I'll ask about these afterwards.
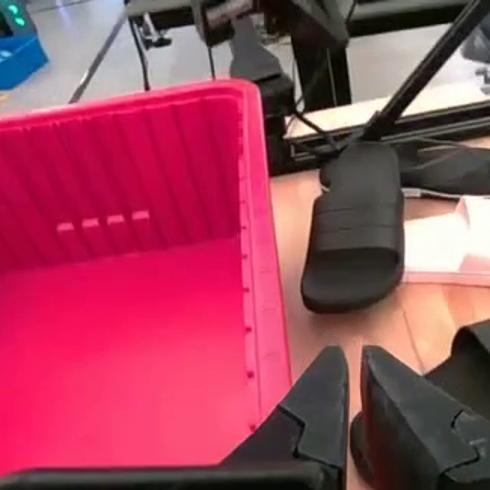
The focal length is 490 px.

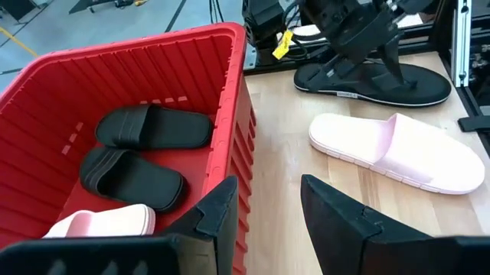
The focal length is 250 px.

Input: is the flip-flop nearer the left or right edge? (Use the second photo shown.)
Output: left
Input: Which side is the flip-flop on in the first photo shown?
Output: right
